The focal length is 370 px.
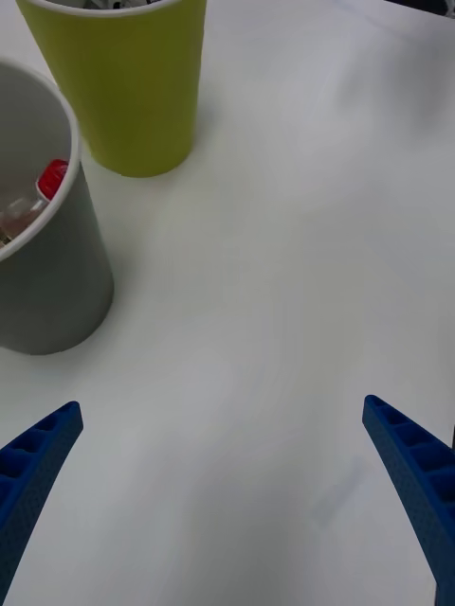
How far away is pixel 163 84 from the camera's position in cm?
40.0

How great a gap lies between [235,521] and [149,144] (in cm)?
44.9

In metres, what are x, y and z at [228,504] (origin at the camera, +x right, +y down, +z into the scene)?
(0.003, 0.205, 0.380)

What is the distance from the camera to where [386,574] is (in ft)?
1.198

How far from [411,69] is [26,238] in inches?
28.02

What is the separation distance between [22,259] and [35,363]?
0.738ft

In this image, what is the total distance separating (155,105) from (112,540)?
46.4cm

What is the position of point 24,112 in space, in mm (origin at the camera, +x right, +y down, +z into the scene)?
(-173, -165, 316)

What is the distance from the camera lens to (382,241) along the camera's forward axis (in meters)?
0.509

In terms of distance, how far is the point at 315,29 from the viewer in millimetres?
669

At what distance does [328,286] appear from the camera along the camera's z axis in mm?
479

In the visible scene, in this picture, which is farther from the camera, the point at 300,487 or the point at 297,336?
the point at 297,336

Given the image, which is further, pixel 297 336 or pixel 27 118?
pixel 297 336

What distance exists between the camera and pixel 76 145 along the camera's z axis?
0.255 metres

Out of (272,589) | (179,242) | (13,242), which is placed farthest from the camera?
(179,242)

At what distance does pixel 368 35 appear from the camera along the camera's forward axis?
0.669 meters

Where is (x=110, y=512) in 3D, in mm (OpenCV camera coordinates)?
(-116, 209, 372)

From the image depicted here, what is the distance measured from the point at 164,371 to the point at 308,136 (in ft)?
1.367

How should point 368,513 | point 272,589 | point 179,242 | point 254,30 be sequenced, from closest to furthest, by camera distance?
1. point 272,589
2. point 368,513
3. point 179,242
4. point 254,30

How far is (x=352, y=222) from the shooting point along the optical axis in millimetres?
517

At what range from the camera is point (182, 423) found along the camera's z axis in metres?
0.407

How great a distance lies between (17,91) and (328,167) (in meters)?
0.411

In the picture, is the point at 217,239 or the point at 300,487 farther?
the point at 217,239
